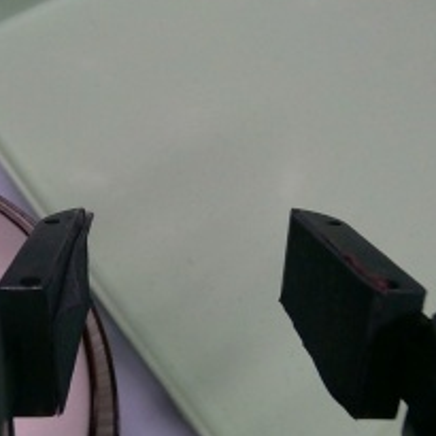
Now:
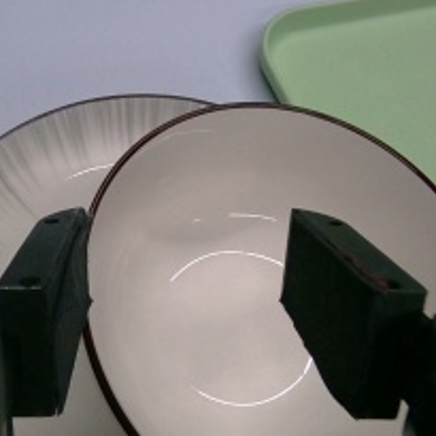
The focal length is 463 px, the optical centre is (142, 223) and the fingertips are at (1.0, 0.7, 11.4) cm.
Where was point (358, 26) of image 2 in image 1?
[59, 2]
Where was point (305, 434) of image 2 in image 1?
out of view
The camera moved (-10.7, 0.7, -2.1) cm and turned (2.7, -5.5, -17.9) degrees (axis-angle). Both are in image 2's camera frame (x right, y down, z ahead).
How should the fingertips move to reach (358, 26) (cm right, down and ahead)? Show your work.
In image 1: (59, 2)
Lens distortion: small
Corrected for the turn = (59, 2) rotated by (-2.7, 5.5, 17.9) degrees = (171, 22)
Parallax in x = 171 − 358 = -187 px
Pixels from centre = 171 − 142 = 29 px
Depth = (focal length × move right − pixels from centre × move ahead) ÷ parallax = (463 × (-10.7) − 29 × (-2.1)) ÷ (-187) = (-4954.1 − (-60.9)) ÷ (-187) = -4893.2 ÷ (-187) = 26.2 cm
Right of the camera ≈ 12.3 cm
Down from the camera ≈ -11.2 cm
Offset = (right, down, depth) − fingertips = (12.3, -11.2, 26.2) − (1.0, 0.7, 11.4) = (11.3, -11.9, 14.8) cm
Between the fingers? no
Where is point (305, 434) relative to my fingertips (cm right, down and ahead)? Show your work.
In image 1: out of view, so can't triangulate
Estimated depth ≈ 15.9 cm
Right of the camera = (x − centre x) × depth ÷ focal length = (305 − 142) × 15.9 ÷ 463 = 5.6 cm
Down from the camera = (y − centre y) × depth ÷ focal length = (434 − 223) × 15.9 ÷ 463 = 7.2 cm
Offset = (right, down, depth) − fingertips = (5.6, 7.2, 15.9) − (1.0, 0.7, 11.4) = (4.6, 6.5, 4.5) cm
Between the fingers? no
